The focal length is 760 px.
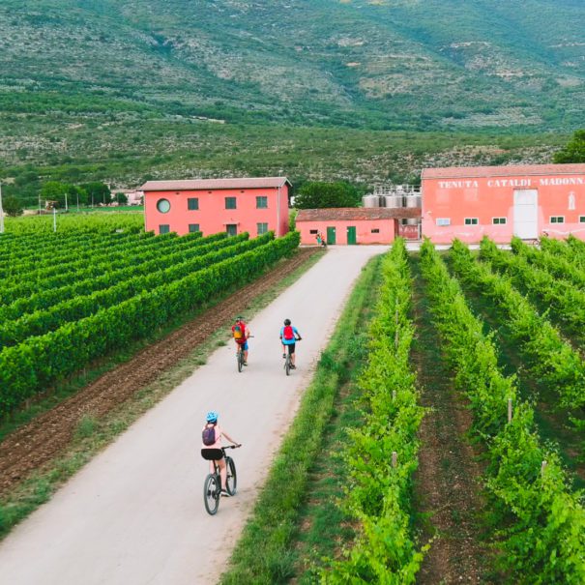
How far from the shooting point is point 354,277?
41344 mm

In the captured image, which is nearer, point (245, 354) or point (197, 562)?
point (197, 562)

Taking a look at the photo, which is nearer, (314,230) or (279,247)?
(279,247)

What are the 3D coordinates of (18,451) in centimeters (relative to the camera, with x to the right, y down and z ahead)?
(-537, 311, 1501)

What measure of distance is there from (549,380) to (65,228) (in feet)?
201

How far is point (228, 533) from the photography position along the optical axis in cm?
1148

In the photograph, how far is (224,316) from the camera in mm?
30391

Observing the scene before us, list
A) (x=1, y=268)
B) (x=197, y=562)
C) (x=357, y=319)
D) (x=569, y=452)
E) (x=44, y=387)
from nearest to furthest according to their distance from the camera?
(x=197, y=562)
(x=569, y=452)
(x=44, y=387)
(x=357, y=319)
(x=1, y=268)

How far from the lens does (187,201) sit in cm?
6294

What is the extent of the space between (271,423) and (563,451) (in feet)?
19.6

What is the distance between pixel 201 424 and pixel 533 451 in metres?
7.64

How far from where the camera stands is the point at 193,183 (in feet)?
205

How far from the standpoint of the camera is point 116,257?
4294 cm

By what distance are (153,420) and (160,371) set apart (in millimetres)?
4456

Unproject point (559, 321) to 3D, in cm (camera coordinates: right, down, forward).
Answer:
(978, 106, 2803)

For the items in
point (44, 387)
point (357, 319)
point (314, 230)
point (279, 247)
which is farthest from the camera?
point (314, 230)

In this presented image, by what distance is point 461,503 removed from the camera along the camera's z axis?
12.4 m

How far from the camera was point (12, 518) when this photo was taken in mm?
12008

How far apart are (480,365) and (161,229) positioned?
49.8 metres

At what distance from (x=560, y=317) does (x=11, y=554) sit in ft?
71.6

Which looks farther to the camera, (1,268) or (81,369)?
(1,268)

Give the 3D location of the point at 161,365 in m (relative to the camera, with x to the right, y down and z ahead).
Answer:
(-3.76, 2.09, 22.05)

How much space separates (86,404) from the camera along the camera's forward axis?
18.0 metres
